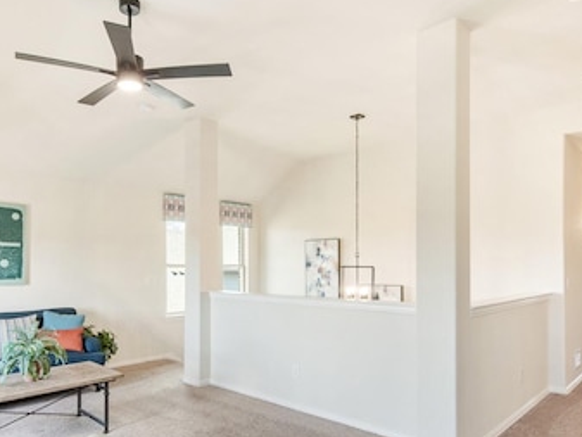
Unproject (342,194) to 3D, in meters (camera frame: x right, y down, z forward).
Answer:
(0.70, -0.32, 6.95)

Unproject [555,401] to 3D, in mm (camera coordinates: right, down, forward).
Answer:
(2402, 1709, 4542)

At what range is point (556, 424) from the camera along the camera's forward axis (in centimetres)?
392

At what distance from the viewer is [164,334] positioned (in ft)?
20.1

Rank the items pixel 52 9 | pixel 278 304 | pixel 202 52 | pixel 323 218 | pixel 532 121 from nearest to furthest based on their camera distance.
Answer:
1. pixel 52 9
2. pixel 202 52
3. pixel 278 304
4. pixel 532 121
5. pixel 323 218

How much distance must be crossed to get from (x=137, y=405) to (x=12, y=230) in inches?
93.7

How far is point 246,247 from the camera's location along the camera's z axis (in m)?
7.63

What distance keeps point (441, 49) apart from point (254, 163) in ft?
12.4

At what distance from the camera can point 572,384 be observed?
5.07 meters

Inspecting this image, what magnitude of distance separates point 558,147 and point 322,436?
3.64 meters

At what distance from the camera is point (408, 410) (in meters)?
3.47

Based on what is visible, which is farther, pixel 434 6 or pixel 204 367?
pixel 204 367

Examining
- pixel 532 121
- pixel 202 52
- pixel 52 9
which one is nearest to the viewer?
pixel 52 9

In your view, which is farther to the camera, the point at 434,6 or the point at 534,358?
the point at 534,358

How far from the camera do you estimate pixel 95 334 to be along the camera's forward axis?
5.04 m

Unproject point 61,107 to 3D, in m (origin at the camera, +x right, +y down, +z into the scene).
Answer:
(-2.13, -1.01, 4.23)

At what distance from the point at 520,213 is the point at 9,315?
546cm

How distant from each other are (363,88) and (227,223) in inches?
134

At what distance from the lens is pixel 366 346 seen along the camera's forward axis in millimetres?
3742

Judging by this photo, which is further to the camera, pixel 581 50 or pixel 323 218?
pixel 323 218

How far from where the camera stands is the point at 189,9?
3.13m

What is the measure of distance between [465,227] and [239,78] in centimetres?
228

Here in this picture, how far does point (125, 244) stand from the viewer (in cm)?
583
